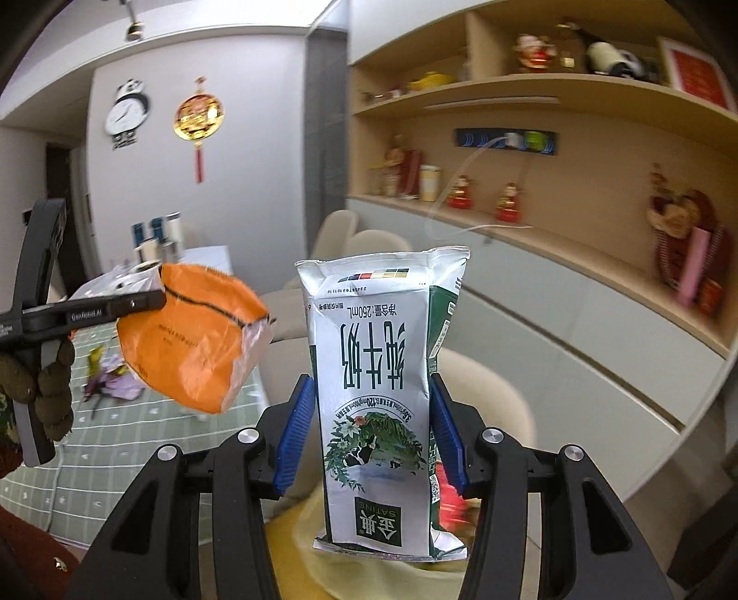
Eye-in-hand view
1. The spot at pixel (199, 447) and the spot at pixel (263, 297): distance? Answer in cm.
~126.3 cm
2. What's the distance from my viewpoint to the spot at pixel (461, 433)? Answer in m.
~0.084 m
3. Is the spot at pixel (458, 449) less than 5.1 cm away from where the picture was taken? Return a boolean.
false
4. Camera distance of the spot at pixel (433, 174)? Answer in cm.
~119.0 cm
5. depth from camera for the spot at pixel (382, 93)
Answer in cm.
~121.8 cm
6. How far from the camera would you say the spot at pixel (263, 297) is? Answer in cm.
~151.7 cm
